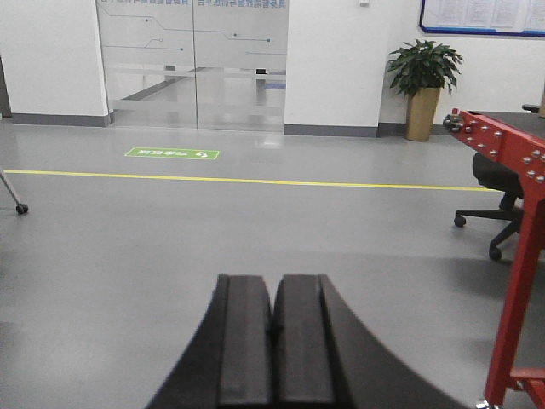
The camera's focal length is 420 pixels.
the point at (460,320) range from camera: 1.61 m
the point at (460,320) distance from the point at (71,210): 2.09 m
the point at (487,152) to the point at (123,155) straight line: 2.93 m
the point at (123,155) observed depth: 3.51 m
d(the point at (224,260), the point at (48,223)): 1.04 m
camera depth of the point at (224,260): 1.96 m
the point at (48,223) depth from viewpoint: 2.27 m
